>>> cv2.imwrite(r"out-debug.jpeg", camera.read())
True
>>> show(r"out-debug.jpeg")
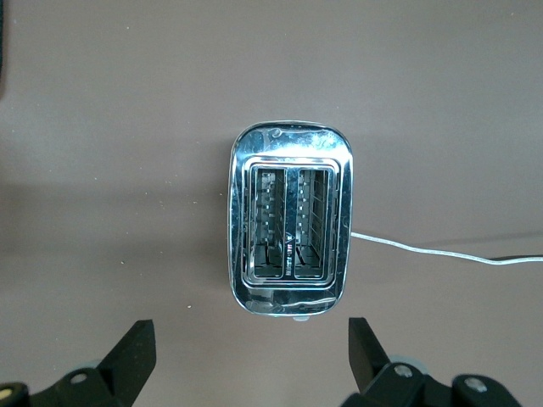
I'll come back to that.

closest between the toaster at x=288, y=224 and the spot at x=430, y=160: the toaster at x=288, y=224
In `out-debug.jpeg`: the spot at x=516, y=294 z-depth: 24.8 in
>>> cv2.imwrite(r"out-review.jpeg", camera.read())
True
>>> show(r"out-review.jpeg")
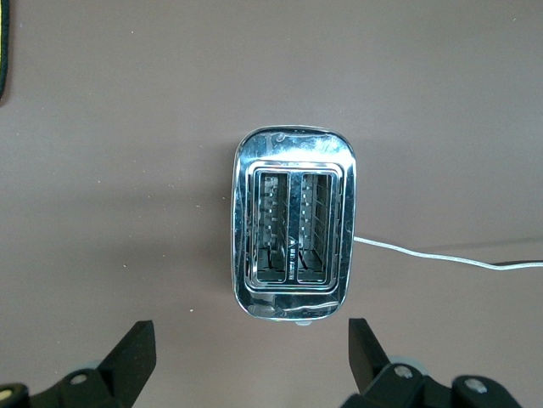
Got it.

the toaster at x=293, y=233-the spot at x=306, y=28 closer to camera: the toaster at x=293, y=233
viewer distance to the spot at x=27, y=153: 21.8 in
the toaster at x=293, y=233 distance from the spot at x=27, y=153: 18.9 in
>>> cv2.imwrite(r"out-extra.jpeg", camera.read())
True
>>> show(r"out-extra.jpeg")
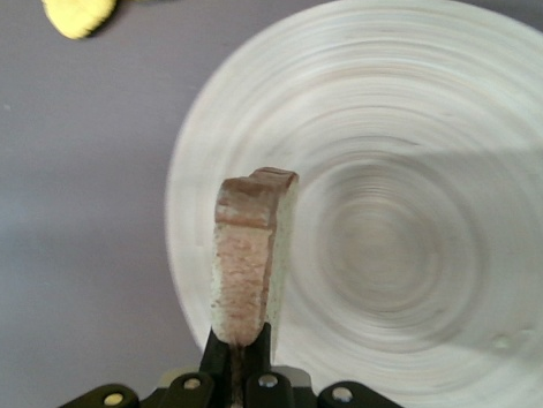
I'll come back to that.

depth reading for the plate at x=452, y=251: 10.1 in
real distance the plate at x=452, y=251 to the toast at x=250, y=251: 6.3 in
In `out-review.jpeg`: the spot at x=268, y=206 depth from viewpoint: 20.5 in
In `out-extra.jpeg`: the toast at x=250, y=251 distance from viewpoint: 5.6 in
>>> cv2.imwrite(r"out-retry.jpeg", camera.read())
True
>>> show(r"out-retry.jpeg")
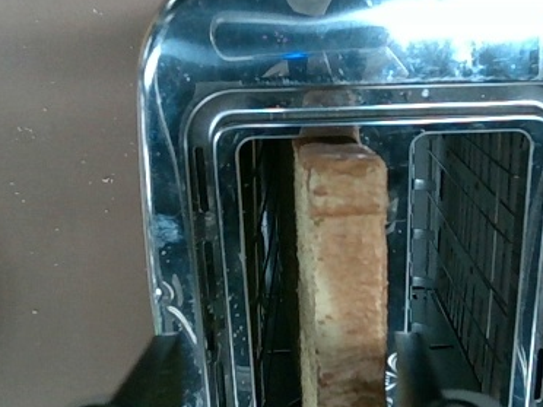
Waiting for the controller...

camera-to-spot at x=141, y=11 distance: 12.9 in
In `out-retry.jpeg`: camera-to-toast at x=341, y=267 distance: 5.2 in
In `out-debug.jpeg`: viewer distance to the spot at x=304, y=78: 21.9 in
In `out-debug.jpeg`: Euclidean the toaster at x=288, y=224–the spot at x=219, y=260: 9.0 in
